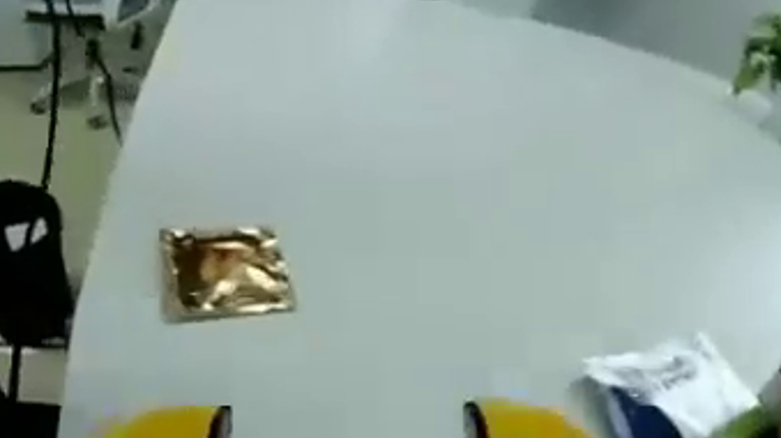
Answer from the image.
(1) Suppose a toss meant for the printed pouch at (689,416) hit the gold foil sachet at (224,270) instead. Did it go wide to the right or left of the target, as seen by the camera?
Solution: left
(2) Would pushing the printed pouch at (689,416) toward the gold foil sachet at (224,270) send it rightward in this image?
Solution: no
